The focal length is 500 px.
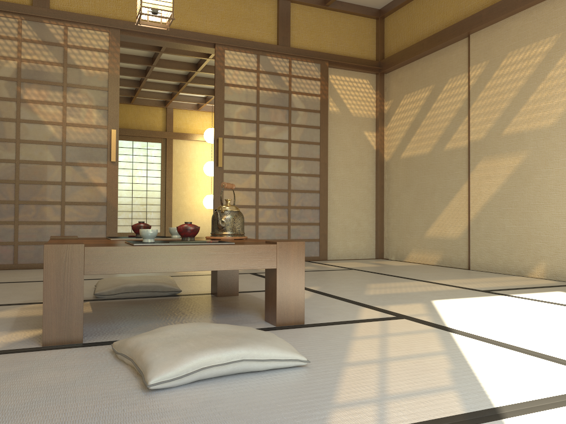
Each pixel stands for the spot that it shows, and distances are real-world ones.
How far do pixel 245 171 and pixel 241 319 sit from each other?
317 centimetres

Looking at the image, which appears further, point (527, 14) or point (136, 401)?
point (527, 14)

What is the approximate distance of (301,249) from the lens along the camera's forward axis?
211 cm

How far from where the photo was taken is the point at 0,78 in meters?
4.36

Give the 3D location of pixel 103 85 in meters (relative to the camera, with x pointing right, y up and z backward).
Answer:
(-1.69, 1.19, -4.70)

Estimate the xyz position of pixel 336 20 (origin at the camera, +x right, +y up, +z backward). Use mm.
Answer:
(619, 2243, -5838)

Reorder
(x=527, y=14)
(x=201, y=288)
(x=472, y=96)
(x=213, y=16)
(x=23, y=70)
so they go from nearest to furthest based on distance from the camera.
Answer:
(x=201, y=288)
(x=527, y=14)
(x=23, y=70)
(x=472, y=96)
(x=213, y=16)

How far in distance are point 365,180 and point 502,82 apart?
199 centimetres

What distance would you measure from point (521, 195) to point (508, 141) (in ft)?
1.61

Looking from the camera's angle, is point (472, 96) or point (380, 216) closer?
point (472, 96)

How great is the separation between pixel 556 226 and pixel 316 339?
289cm

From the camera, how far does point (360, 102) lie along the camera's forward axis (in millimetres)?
5958

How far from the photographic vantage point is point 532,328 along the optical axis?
6.78ft

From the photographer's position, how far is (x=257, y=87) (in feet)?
17.5

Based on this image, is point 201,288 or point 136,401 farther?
point 201,288

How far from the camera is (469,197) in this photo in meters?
4.74

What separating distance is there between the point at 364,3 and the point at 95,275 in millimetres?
4276

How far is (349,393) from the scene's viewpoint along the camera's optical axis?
49.8 inches

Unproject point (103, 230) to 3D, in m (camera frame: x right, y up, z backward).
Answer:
(-1.68, -0.18, -4.68)

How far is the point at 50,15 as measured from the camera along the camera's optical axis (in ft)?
15.0

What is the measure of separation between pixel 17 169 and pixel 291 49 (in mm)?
3037

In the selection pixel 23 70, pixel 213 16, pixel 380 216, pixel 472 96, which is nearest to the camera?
pixel 23 70

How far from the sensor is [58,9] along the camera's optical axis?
183 inches
